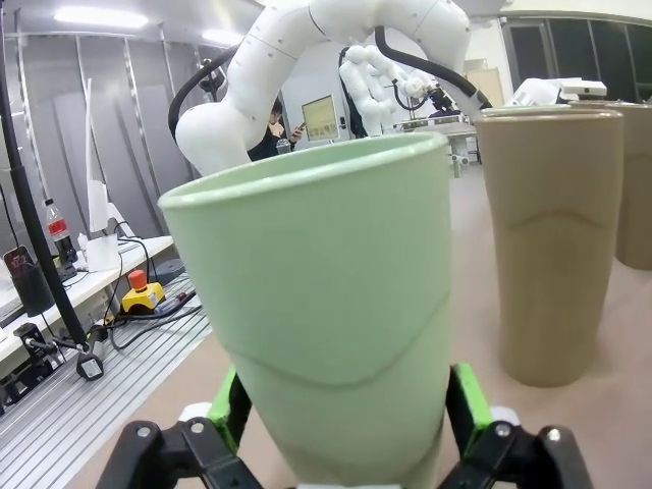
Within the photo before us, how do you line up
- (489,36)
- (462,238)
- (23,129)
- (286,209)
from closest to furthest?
(286,209), (462,238), (23,129), (489,36)

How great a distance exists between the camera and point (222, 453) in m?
0.079

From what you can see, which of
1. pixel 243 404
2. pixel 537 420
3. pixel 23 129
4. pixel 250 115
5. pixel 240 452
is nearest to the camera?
pixel 243 404

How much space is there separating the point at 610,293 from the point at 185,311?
754 mm

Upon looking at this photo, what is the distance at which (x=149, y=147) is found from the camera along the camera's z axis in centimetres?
368.8

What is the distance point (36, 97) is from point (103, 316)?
3.053 m

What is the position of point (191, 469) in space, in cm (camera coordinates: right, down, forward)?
(-3.8, 6.1, 8.7)

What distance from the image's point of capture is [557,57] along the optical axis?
14.413ft

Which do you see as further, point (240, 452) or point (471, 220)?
point (471, 220)

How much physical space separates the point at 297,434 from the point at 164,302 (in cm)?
78.8

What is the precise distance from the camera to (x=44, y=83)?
241.8cm

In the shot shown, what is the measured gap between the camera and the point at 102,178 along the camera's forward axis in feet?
10.187

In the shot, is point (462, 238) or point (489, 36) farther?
point (489, 36)

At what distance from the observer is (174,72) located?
13.127ft

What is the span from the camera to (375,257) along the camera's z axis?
0.064 m

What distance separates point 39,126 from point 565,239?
3.739 m

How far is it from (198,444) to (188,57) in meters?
5.274

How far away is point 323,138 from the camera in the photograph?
10.529 ft

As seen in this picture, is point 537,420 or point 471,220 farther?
point 471,220

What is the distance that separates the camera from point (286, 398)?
0.080 metres

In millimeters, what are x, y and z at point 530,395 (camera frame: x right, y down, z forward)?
(128, 88, 192)

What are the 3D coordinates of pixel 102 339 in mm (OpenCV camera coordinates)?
(-486, 185, 686)

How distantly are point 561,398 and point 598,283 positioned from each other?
0.247ft
